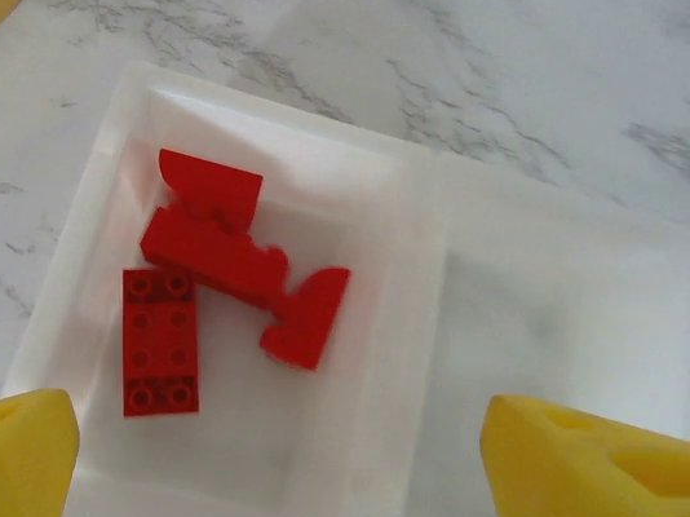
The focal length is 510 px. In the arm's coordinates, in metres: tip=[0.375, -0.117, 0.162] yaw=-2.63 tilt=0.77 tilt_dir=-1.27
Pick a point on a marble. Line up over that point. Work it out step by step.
Marble: at (539, 63)
Where the gripper would land: (220, 396)
Offset right in the image ≈ 0.189 m
Offset up in the image ≈ 0.197 m
Image right, in the arm's axes = (cos(yaw), sin(yaw)) = (cos(-2.63), sin(-2.63)) = (-0.872, -0.490)
Image up, in the arm's axes = (-sin(yaw), cos(yaw)) = (0.490, -0.872)
Move = offset right × image right + offset up × image up = 0.189 × (-0.872, -0.490) + 0.197 × (0.490, -0.872) = (-0.068, -0.264) m
Target = tip + move = (0.375, -0.117) + (-0.068, -0.264) = (0.307, -0.381) m
Distance to move = √((-0.068)² + (-0.264)²) = 0.273 m
Already lined up (within 0.02 m)? 0.273 ≥ 0.02, so no
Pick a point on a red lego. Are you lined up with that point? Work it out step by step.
Red lego: at (160, 361)
Where the gripper would land: (220, 396)
Offset right in the image ≈ -0.028 m
Offset up in the image ≈ 0.014 m
Image right, in the arm's axes = (cos(yaw), sin(yaw)) = (cos(-2.63), sin(-2.63)) = (-0.872, -0.490)
Image up, in the arm's axes = (-sin(yaw), cos(yaw)) = (0.490, -0.872)
Move = offset right × image right + offset up × image up = -0.028 × (-0.872, -0.490) + 0.014 × (0.490, -0.872) = (0.031, 0.002) m
Target = tip + move = (0.375, -0.117) + (0.031, 0.002) = (0.406, -0.115) m
Distance to move = √(0.031² + 0.002²) = 0.031 m
Lined up (within 0.02 m)? 0.031 ≥ 0.02, so no
